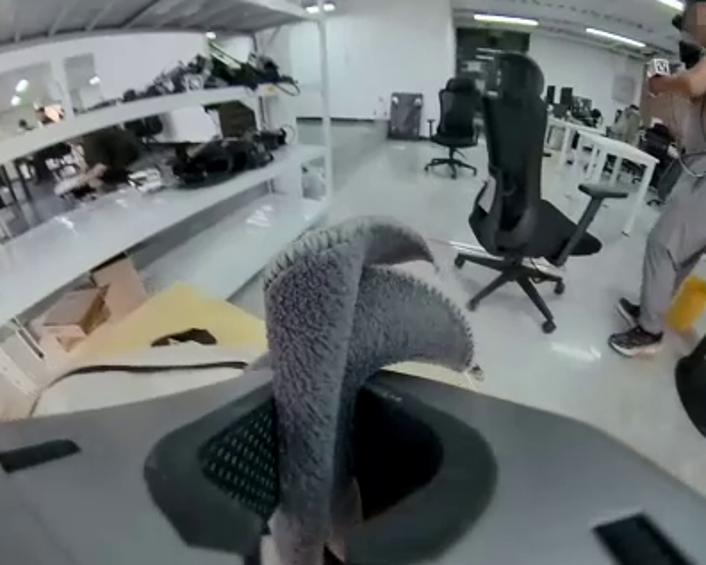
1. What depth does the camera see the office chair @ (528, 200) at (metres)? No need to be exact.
That's 0.95 metres.
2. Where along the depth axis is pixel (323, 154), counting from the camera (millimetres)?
Pixel (323, 154) sits about 1663 millimetres away.
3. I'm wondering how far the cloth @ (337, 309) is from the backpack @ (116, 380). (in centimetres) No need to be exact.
Around 25 centimetres, point to point.
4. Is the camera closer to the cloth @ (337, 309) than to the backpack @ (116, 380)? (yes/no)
yes
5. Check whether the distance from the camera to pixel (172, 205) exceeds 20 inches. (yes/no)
yes
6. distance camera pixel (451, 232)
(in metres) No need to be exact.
Roughly 1.96 metres.
